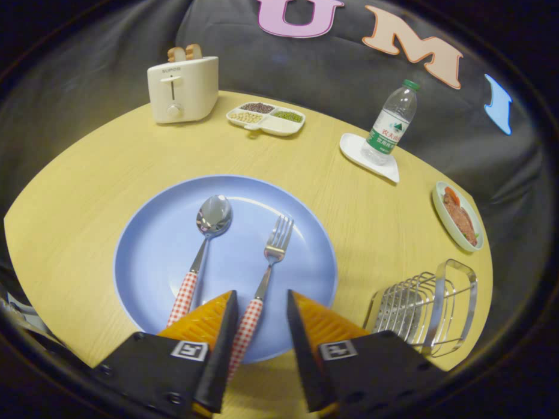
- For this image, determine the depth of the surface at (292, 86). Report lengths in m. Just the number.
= 0.519
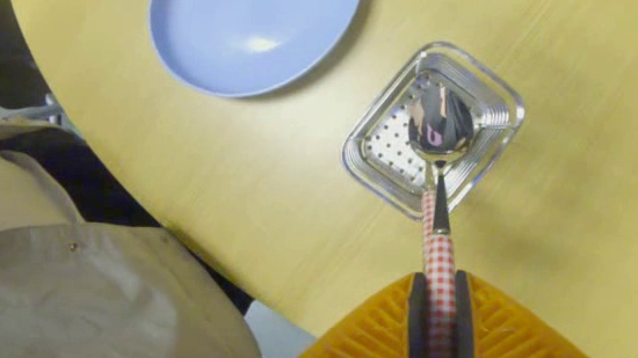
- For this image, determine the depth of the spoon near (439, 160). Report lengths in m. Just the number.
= 0.208
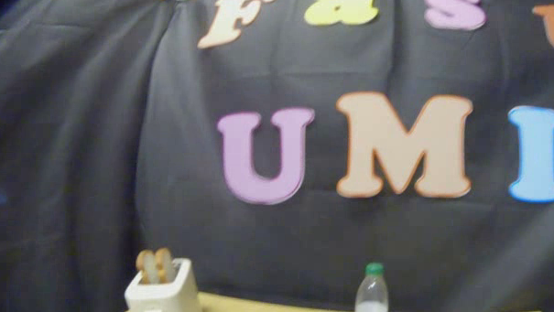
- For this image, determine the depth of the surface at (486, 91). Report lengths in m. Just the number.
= 0.650
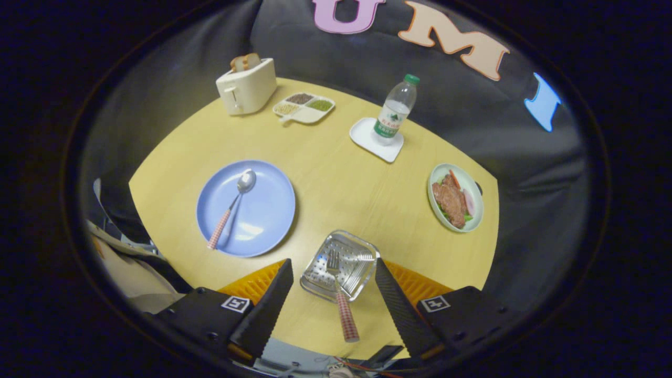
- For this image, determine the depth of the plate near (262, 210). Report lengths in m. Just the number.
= 0.314
